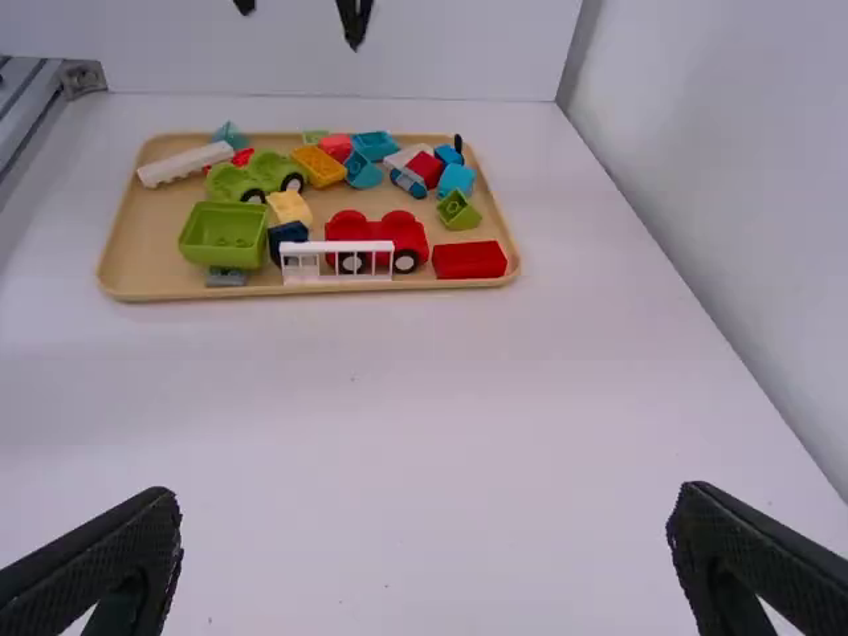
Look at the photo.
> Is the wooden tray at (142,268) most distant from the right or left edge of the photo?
right
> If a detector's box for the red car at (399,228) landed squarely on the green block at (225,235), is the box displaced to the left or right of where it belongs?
left
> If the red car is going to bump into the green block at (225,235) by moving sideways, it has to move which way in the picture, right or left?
left
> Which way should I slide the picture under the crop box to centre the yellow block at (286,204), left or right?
right
